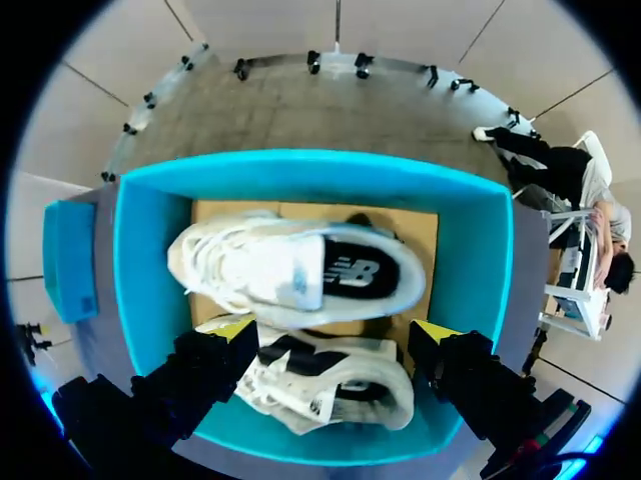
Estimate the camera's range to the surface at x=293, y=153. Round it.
0.13 meters.
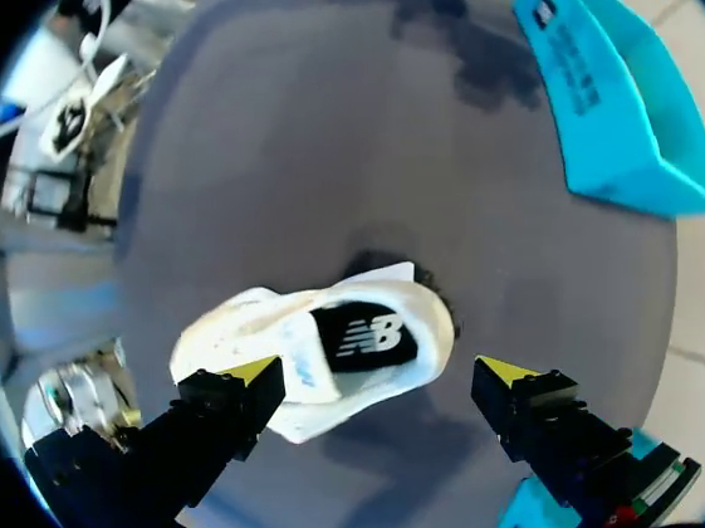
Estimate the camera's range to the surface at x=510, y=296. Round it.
0.24 meters.
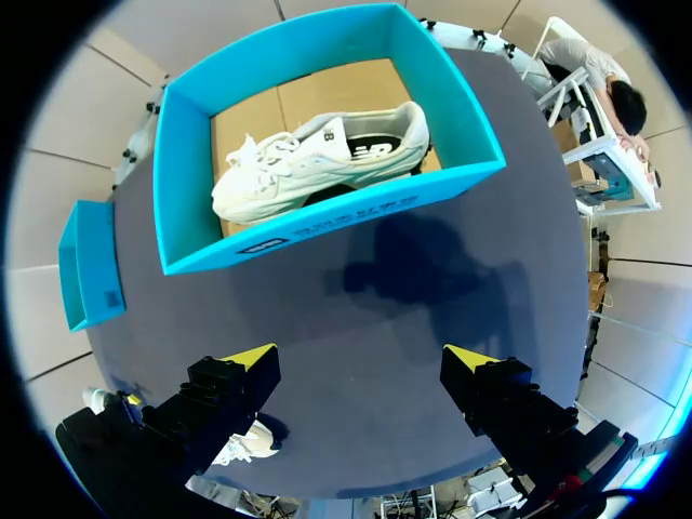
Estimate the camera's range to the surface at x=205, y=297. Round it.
0.33 meters.
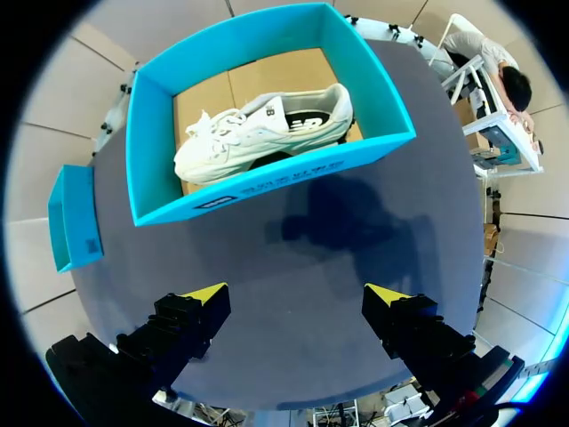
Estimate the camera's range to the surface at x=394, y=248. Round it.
0.32 meters.
